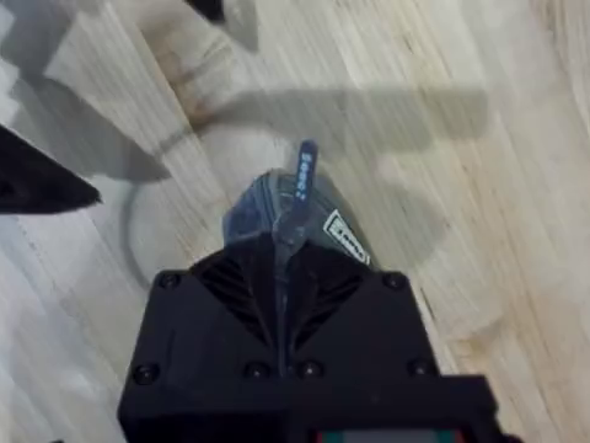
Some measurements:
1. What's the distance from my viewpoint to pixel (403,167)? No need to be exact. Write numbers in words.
Thirty centimetres.
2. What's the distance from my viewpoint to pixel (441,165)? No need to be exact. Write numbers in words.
Thirty centimetres.
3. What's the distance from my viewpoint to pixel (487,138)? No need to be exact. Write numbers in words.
Thirty centimetres.
